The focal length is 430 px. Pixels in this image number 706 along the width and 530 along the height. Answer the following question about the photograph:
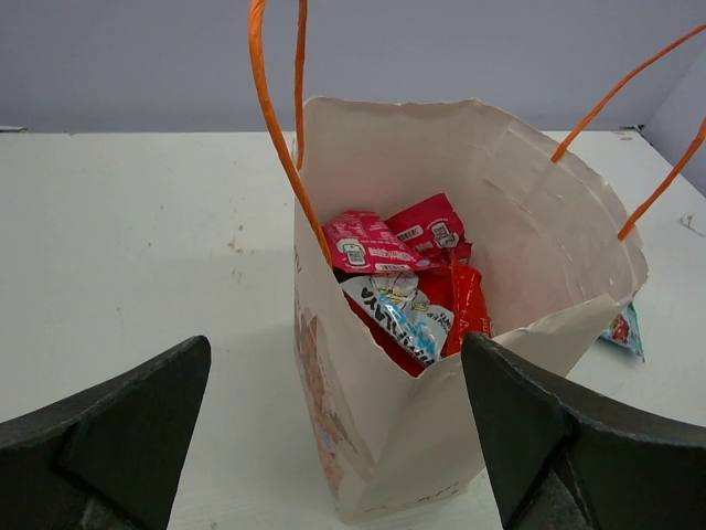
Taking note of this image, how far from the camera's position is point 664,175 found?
0.773m

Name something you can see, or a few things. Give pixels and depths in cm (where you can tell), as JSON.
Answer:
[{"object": "silver-blue packet", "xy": [403, 319], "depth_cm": 28.3}, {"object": "cord handles", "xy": [256, 45]}, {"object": "magenta packet", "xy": [370, 247], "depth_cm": 32.8}]

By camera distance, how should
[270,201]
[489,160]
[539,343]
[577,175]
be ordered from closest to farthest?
1. [539,343]
2. [577,175]
3. [489,160]
4. [270,201]

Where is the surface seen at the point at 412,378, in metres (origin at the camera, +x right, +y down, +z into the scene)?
(0.019, 0.040, 0.159)

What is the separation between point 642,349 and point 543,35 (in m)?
0.509

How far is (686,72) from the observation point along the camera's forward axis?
0.820 m

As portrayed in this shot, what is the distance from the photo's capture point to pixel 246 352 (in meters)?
0.435

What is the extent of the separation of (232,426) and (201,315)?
0.126 m

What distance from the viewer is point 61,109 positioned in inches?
23.75

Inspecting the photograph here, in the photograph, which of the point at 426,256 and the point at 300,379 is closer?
the point at 426,256

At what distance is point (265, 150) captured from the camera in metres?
0.642

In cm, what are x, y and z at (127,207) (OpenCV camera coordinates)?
(-29.0, -7.7, 53.1)

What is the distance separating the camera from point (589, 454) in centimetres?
7.0

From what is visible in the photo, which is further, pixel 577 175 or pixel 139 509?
pixel 577 175

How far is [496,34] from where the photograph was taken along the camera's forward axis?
0.669m

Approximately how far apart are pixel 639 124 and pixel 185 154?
0.900 m

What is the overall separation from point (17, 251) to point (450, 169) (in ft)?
1.544

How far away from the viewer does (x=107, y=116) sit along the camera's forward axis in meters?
0.625
